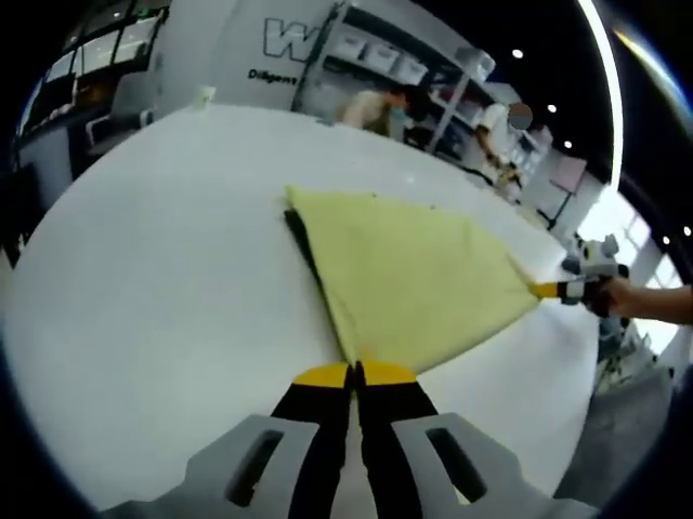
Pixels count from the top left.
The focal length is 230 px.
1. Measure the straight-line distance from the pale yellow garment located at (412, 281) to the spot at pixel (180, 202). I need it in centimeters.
Estimated: 23.7 cm.
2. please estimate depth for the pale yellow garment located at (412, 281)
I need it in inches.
Roughly 7.8 in from the viewpoint.
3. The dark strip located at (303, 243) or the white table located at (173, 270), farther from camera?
The dark strip sits farther back.
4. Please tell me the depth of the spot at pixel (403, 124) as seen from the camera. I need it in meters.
About 2.029 m from the camera.
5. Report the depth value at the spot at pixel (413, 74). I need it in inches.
Roughly 65.2 in.
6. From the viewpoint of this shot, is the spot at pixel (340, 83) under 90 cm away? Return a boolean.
False
